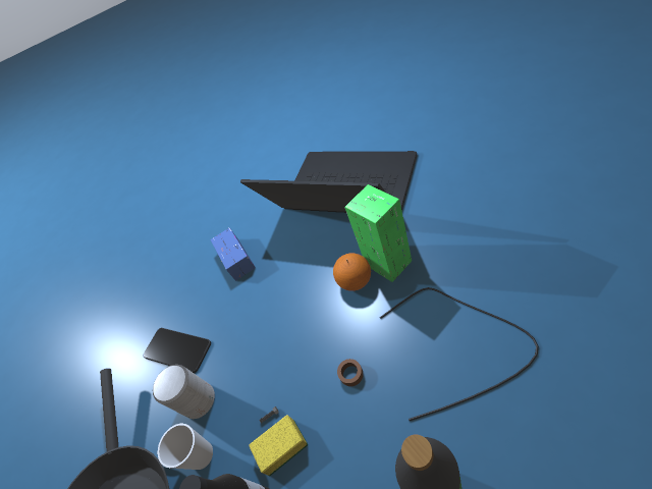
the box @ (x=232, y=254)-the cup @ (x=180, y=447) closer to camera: The cup
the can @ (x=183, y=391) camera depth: 0.742m
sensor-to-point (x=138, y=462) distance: 0.783m
